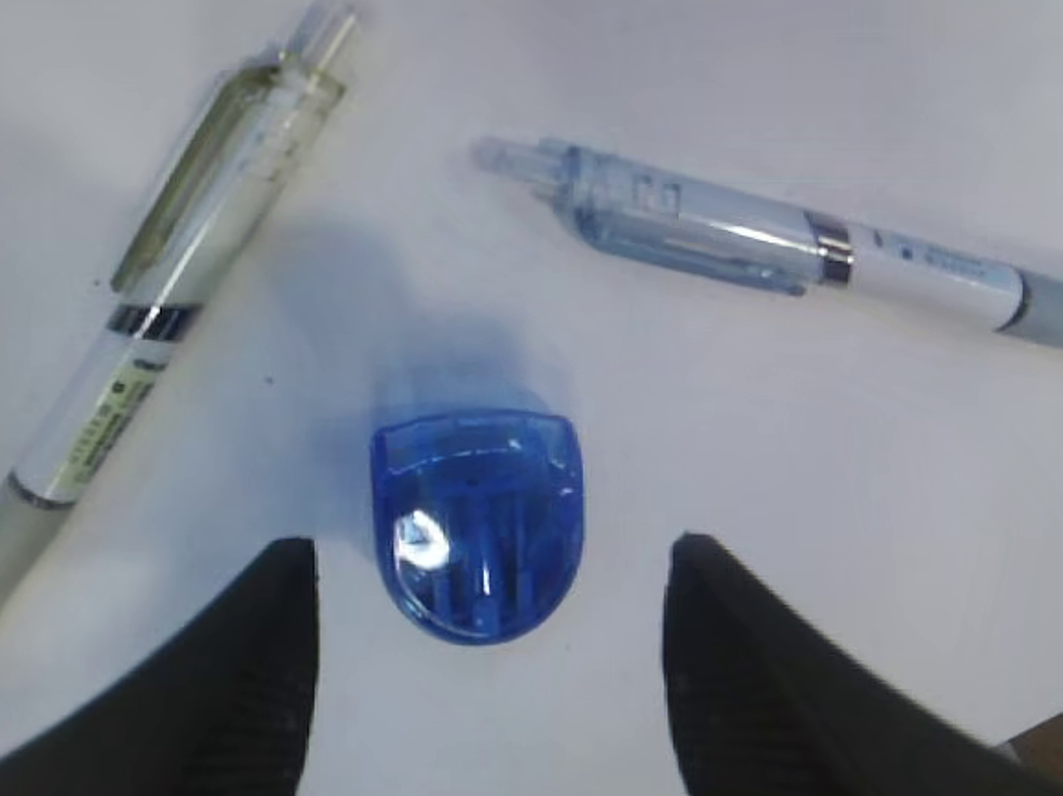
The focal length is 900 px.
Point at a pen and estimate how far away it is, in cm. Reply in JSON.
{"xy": [127, 361], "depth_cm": 14.5}
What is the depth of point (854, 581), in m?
0.18
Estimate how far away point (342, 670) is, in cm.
17.6
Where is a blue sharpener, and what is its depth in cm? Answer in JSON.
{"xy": [475, 524], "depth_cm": 15.3}
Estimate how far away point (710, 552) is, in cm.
11.2
